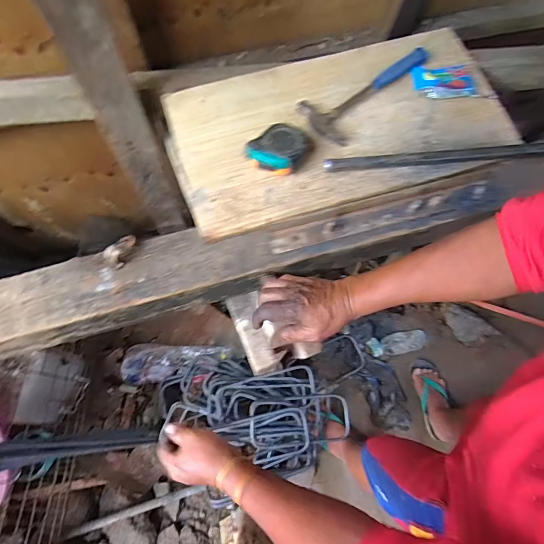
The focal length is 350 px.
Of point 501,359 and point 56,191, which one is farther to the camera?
point 501,359

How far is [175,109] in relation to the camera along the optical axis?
25.55 inches

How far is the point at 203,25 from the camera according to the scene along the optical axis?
762 millimetres

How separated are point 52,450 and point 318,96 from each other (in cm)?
89.9

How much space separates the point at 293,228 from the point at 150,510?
0.974 m

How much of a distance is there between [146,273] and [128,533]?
91.3 centimetres

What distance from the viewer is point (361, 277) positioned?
0.464 metres

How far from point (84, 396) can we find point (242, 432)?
51.7 centimetres

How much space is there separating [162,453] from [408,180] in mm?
566

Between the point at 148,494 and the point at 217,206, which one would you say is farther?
the point at 148,494

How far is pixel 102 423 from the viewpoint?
1.161 metres

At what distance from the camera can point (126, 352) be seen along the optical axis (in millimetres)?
1189

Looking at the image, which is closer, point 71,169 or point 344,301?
point 344,301

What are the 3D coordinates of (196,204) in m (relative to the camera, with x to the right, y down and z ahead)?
(-0.126, -0.112, 0.590)

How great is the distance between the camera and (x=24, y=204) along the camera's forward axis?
1141mm

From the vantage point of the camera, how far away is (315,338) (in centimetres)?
46.5

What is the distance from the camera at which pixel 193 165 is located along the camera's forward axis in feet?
1.984

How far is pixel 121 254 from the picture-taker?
1.824ft

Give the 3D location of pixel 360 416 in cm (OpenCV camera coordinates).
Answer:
(30.8, 50.5, 123.9)

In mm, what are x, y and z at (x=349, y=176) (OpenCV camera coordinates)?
(130, -159, 591)

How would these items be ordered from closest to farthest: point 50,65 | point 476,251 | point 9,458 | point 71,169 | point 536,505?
point 536,505 → point 476,251 → point 9,458 → point 50,65 → point 71,169

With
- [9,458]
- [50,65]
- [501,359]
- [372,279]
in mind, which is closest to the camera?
[372,279]

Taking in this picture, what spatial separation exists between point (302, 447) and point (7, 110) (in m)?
1.100
